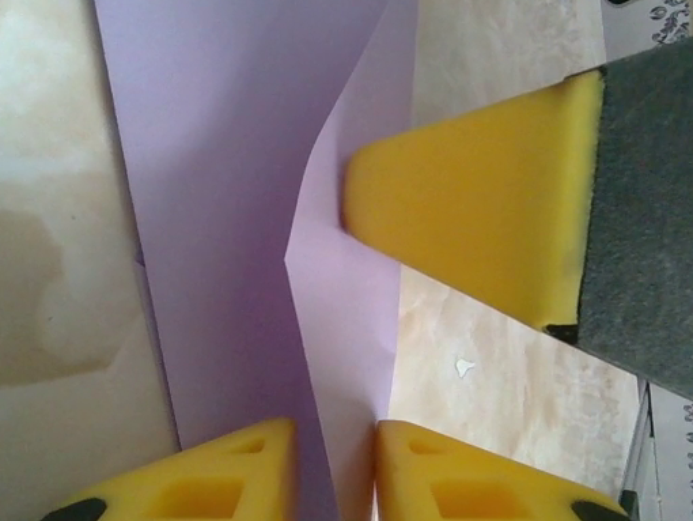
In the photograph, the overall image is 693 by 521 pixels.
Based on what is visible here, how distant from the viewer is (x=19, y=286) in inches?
2.74

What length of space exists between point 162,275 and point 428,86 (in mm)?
124

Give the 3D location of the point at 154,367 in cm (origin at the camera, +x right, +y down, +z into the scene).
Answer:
(-3.1, 1.7, 8.6)

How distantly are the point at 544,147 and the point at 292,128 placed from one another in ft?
0.198

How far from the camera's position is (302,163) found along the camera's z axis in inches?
4.57

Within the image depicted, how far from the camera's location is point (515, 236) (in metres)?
0.073

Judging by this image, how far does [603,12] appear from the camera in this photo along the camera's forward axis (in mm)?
578

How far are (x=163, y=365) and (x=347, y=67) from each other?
85mm

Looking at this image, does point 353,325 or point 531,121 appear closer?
point 531,121

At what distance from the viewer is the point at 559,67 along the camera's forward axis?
0.346m

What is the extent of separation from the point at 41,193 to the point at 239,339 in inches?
1.68

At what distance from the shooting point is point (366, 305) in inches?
5.00

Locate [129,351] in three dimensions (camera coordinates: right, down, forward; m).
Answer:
(-0.034, 0.014, 0.083)

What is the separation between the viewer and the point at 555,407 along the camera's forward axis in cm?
29.1

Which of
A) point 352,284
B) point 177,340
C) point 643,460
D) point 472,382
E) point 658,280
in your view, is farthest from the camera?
point 643,460

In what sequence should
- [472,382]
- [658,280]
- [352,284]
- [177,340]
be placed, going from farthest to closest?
[472,382]
[352,284]
[177,340]
[658,280]

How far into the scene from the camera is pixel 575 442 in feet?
1.069

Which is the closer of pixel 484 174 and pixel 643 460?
pixel 484 174

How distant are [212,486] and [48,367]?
0.028 m

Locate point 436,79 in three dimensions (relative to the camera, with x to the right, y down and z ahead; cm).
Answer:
(3.1, -6.3, 18.5)

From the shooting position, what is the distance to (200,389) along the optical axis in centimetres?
9.2

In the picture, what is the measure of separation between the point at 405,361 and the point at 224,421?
0.071 meters

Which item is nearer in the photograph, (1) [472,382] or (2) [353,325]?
(2) [353,325]
